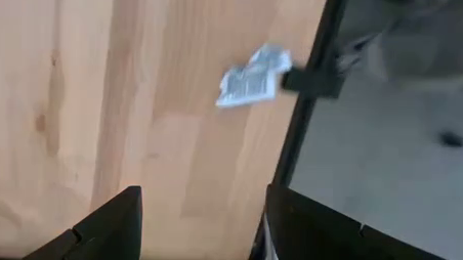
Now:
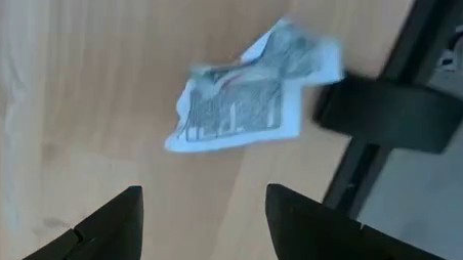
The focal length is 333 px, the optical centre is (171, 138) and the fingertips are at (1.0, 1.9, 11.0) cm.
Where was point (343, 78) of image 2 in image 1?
[291, 68]
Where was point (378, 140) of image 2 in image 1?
[309, 95]
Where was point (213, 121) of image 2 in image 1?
[238, 90]
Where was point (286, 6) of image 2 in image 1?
[266, 37]
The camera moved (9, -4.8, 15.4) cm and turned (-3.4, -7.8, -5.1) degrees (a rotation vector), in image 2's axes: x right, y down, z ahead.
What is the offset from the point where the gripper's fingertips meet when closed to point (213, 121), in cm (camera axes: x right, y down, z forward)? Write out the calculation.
Match in image 1: (238, 90)
Lens distortion: small
Without the rotation = (238, 90) rotated by (3.4, 7.8, 5.1) degrees = (293, 76)
Disparity in x = 293 - 213 = 80 px
Pixels from centre = 293 - 171 = 122 px
Depth = (focal length · move right - pixels from centre · move ahead) / disparity = (333 · 9 - 122 · 15.4) / 80 = (2997 - 1878.8) / 80 = 1118.2 / 80 = 14.0 cm
Right of the camera = (x - centre x) · depth / focal length = (213 - 171) · 14.0 / 333 = 1.8 cm
Down from the camera = (y - centre y) · depth / focal length = (121 - 138) · 14.0 / 333 = -0.7 cm
Offset = (right, down, depth) - fingertips = (1.8, -0.7, 14.0) - (1.0, 1.9, 11.0) = (0.8, -2.6, 3.0) cm
Between the fingers? no
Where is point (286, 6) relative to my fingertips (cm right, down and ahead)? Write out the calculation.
Match in image 1: (266, 37)
Lens distortion: small
Without the rotation = (266, 37) rotated by (3.4, 7.8, 5.1) degrees = (330, 21)
Disparity in x = 330 - 286 = 44 px
Pixels from centre = 330 - 171 = 159 px
Depth = (focal length · move right - pixels from centre · move ahead) / disparity = (333 · 9 - 159 · 15.4) / 44 = (2997 - 2448.6) / 44 = 548.4 / 44 = 12.5 cm
Right of the camera = (x - centre x) · depth / focal length = (286 - 171) · 12.5 / 333 = 4.3 cm
Down from the camera = (y - centre y) · depth / focal length = (6 - 138) · 12.5 / 333 = -5.0 cm
Offset = (right, down, depth) - fingertips = (4.3, -5.0, 12.5) - (1.0, 1.9, 11.0) = (3.3, -6.9, 1.5) cm
Between the fingers? no
